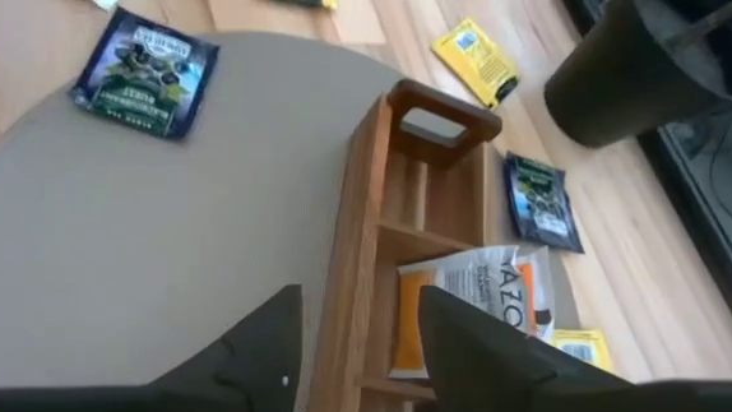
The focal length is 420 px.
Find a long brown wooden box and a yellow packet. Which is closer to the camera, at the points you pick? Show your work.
Long brown wooden box: pixel (420, 209), depth ≈ 27.2 cm
Yellow packet: pixel (464, 49), depth ≈ 35.3 cm
Depths: 27.2 < 35.3
Closer: long brown wooden box
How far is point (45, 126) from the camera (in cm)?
21.8
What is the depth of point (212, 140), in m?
0.248
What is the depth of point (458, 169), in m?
0.273
